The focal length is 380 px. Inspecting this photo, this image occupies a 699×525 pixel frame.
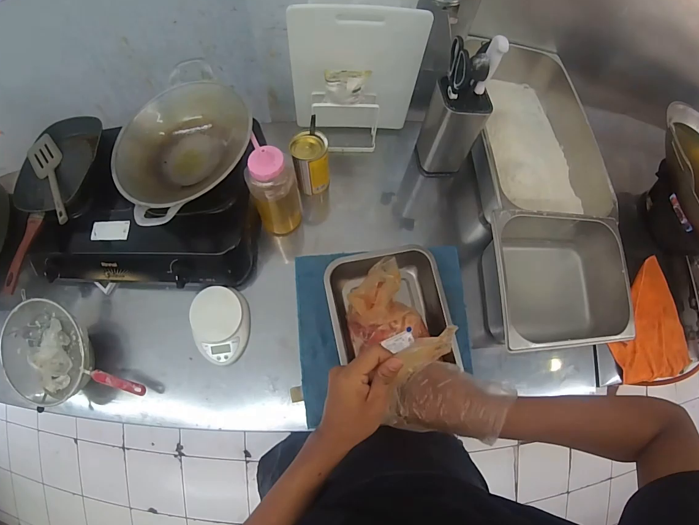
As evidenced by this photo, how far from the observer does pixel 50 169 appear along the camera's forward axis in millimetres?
626

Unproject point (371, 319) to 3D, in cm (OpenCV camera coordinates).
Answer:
(3.9, 9.9, 65.0)

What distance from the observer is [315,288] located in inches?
29.06

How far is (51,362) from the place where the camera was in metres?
0.577

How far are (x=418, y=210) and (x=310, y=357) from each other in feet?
1.945

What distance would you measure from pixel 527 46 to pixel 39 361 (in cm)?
143.3

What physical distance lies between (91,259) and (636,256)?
4.841ft

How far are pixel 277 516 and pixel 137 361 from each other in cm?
53.8

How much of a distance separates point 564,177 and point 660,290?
40.8 cm

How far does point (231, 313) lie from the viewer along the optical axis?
2.245 ft

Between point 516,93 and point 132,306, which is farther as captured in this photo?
point 516,93

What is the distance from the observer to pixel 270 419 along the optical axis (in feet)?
2.143

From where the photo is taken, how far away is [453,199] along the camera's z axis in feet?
3.232

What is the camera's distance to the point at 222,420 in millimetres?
650

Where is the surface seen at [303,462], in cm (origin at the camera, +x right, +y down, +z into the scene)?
(-5.4, 22.8, 38.6)

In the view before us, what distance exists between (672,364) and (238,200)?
3.781ft

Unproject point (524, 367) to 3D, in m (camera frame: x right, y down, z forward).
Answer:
(0.366, 0.212, 0.699)

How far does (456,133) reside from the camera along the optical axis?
2.476ft

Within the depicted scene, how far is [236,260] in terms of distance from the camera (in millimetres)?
687
